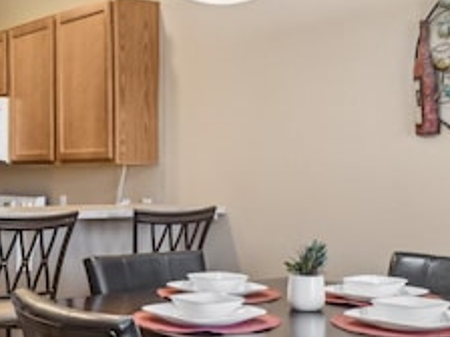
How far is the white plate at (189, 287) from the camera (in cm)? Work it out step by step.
Endpoints: (163, 288), (268, 289)
Real size ≈ 33.1 cm
Size in pixels = sqrt((268 - 163)^2 + (289 - 288)^2) = 105 px
Focal length ≈ 790 px
Depth = focal length * real size / size in pixels = 790 * 33.1 / 105 = 249.0 cm
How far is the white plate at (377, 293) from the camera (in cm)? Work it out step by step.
Endpoints: (326, 292), (428, 294)
Real size ≈ 30.7 cm
Size in pixels = sqrt((428 - 326)^2 + (294 - 292)^2) = 102 px
Depth = focal length * real size / size in pixels = 790 * 30.7 / 102 = 237.8 cm
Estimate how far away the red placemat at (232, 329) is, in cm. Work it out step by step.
Endpoints: (133, 321), (279, 324)
Real size ≈ 37.0 cm
Size in pixels = sqrt((279 - 133)^2 + (324 - 321)^2) = 146 px
Depth = focal length * real size / size in pixels = 790 * 37.0 / 146 = 200.2 cm
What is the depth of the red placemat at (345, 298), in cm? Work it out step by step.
Endpoints: (326, 296), (369, 302)
Real size ≈ 13.5 cm
Size in pixels = sqrt((369 - 326)^2 + (302 - 296)^2) = 43 px
Depth = focal length * real size / size in pixels = 790 * 13.5 / 43 = 248.0 cm
